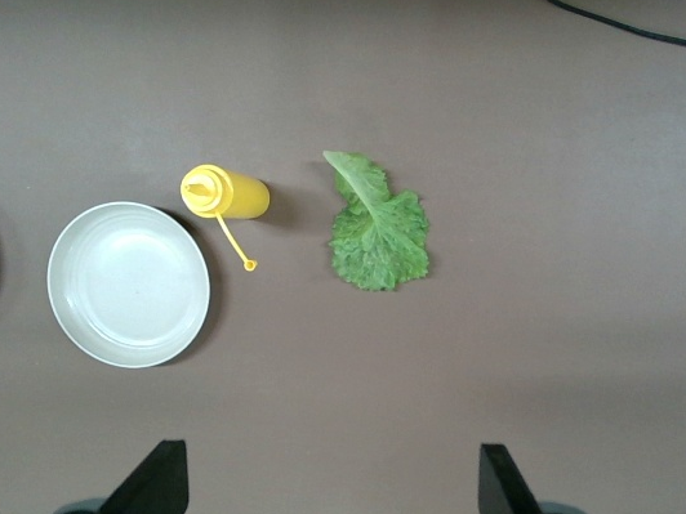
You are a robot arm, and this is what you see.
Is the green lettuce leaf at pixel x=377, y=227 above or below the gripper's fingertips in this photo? In the photo, the green lettuce leaf at pixel x=377, y=227 is above the gripper's fingertips.
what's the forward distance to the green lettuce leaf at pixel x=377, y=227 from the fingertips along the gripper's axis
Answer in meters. 0.403 meters ahead.
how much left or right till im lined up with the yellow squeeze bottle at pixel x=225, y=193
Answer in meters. 0.117 meters left, more or less.
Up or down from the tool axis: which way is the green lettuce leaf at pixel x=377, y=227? Shift up.
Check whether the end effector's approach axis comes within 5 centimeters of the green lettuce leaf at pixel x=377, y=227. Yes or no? No.
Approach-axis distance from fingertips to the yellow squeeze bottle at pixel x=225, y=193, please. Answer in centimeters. Close to 29.6 centimeters.
